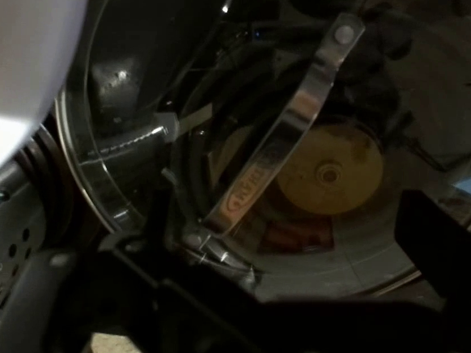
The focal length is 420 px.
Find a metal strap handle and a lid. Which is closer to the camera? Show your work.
Metal strap handle: pixel (279, 144), depth ≈ 15.7 cm
Lid: pixel (354, 84), depth ≈ 21.6 cm
Comparison: 15.7 < 21.6
Closer to the camera: metal strap handle
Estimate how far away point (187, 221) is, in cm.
26.3
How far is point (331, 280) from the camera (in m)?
0.259
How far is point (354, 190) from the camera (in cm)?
24.2
